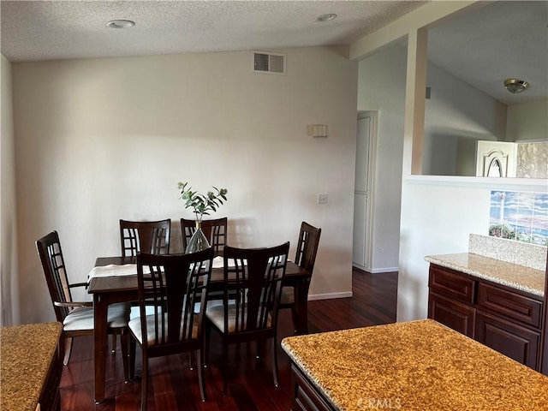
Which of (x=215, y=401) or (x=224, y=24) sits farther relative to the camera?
(x=224, y=24)

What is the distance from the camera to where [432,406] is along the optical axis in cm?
104

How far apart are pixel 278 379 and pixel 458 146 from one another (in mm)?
4554

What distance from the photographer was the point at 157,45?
11.8 feet

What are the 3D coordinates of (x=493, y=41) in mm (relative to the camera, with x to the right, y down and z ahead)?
(2547, -1902, 4742)

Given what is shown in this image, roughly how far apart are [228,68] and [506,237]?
9.62ft

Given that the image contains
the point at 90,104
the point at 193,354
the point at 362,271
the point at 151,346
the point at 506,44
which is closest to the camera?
the point at 151,346

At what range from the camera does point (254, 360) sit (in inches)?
127

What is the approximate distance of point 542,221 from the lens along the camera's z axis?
2.53m

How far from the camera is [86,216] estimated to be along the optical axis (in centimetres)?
385

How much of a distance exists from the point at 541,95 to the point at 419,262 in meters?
3.93

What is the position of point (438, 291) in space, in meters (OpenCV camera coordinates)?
(1.11, 0.58, 2.76)

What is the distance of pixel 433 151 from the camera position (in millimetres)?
5828

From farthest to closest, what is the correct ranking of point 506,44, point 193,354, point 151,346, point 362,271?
point 362,271
point 506,44
point 193,354
point 151,346

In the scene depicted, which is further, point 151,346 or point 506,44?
point 506,44

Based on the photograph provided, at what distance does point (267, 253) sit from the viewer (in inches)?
104

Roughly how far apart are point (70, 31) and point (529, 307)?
3375 millimetres

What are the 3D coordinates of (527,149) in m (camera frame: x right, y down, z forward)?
(3.77, -0.84, 6.10)

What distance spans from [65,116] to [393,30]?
3113 millimetres

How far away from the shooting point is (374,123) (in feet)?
18.5

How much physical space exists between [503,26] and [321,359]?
4591mm

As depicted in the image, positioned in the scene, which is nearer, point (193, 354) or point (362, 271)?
point (193, 354)

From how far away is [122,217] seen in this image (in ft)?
12.9
